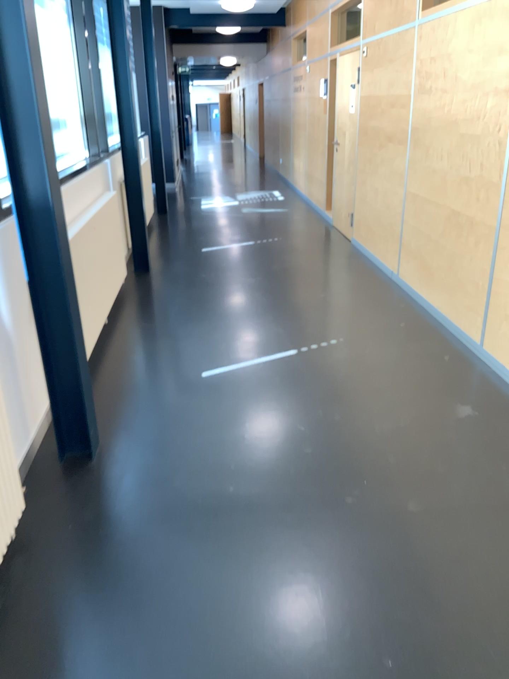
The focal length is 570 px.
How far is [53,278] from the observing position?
2.32 metres

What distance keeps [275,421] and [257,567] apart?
1.02 m

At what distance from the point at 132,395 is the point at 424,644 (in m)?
2.03

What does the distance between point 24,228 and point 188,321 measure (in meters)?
2.16

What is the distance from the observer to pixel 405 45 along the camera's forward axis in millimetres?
4527

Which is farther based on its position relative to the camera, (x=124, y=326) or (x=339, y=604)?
(x=124, y=326)

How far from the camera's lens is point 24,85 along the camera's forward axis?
2.11 m

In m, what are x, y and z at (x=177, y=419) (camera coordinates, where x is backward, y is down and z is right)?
(-3.00, 0.46, -0.40)

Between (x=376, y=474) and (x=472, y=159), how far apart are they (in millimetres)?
2139

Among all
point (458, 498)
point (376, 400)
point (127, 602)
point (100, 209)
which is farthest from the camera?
point (100, 209)

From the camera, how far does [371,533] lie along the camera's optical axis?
85.6 inches

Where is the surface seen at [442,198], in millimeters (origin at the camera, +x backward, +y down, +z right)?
(-3980, -931, 1324)

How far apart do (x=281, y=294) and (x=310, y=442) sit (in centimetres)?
239

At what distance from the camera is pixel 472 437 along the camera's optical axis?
2783 mm

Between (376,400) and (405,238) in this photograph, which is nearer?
(376,400)

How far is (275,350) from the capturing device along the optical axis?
3.83 metres

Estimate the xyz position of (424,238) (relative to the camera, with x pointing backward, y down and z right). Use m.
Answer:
(-4.38, -0.72, 1.32)

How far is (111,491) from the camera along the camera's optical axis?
2445 mm

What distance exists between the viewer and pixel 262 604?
1.87 meters

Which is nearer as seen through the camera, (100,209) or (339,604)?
(339,604)

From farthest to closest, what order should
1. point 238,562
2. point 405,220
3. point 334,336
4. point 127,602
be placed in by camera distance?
point 405,220 > point 334,336 > point 238,562 > point 127,602

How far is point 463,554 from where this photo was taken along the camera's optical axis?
2.07m

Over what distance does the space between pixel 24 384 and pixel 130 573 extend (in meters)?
1.01
